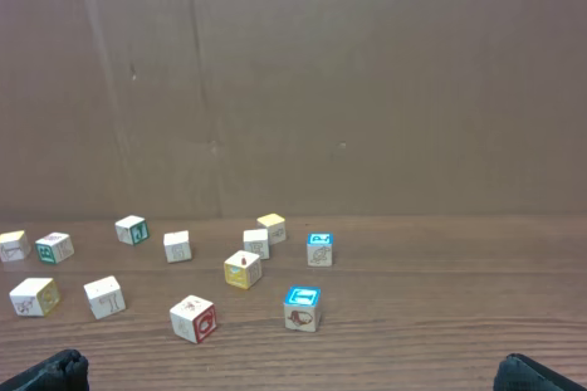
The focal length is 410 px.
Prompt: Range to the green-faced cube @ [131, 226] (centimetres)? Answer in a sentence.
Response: The camera is separated from the green-faced cube @ [131, 226] by 56.7 cm.

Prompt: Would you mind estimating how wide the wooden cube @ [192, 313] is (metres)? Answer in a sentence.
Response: Side to side, the width of the wooden cube @ [192, 313] is about 0.044 m.

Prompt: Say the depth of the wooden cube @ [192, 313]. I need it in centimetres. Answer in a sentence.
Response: The depth of the wooden cube @ [192, 313] is 37.8 cm.

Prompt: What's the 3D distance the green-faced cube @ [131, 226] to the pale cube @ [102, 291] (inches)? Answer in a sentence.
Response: The 3D distance between the green-faced cube @ [131, 226] and the pale cube @ [102, 291] comes to 6.3 in.

